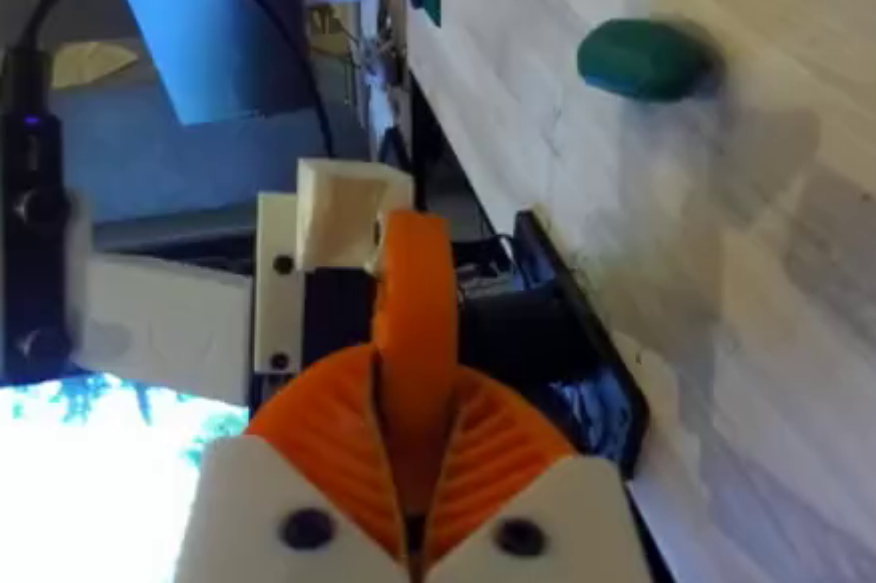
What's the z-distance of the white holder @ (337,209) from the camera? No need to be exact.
Approximately 28cm
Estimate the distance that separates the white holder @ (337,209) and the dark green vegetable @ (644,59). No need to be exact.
Approximately 14cm
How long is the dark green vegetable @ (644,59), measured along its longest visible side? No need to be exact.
Approximately 6cm
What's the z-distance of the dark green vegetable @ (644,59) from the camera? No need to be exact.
Approximately 30cm
